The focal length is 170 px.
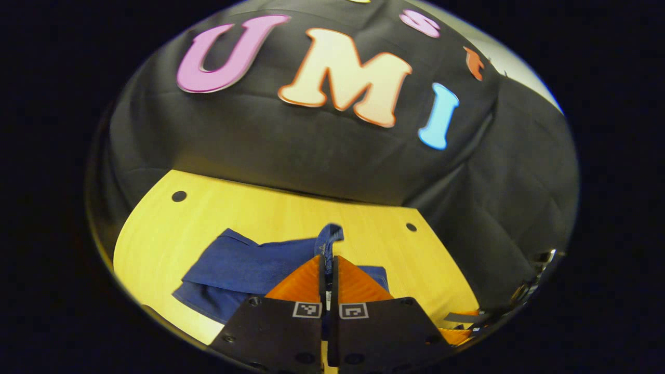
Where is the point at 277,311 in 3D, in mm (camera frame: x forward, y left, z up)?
(51, 24, -60)

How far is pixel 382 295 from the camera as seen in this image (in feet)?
0.234

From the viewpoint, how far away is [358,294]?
0.245 feet

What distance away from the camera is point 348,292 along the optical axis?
0.255 feet

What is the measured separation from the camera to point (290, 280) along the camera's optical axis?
8.9cm

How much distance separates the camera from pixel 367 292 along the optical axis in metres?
0.076

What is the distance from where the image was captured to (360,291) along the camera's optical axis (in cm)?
7.9

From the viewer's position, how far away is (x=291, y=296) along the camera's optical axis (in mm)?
71

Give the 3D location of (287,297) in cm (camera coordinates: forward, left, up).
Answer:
(6.9, 2.4, -6.6)

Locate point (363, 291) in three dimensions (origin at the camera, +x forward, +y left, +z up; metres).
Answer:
(0.078, -0.018, -0.067)

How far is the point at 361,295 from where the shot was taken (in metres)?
0.073

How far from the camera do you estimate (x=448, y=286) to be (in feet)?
0.893
